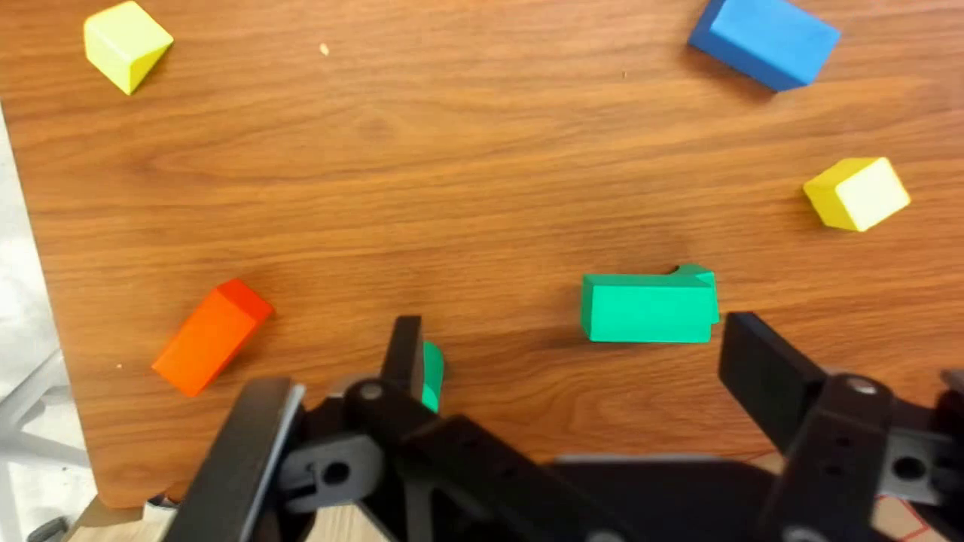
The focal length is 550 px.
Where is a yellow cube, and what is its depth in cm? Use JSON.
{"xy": [856, 195], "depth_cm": 30.8}
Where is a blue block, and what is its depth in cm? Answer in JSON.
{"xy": [768, 42], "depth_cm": 28.9}
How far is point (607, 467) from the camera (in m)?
0.095
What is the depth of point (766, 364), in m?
0.137
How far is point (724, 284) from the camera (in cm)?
35.2
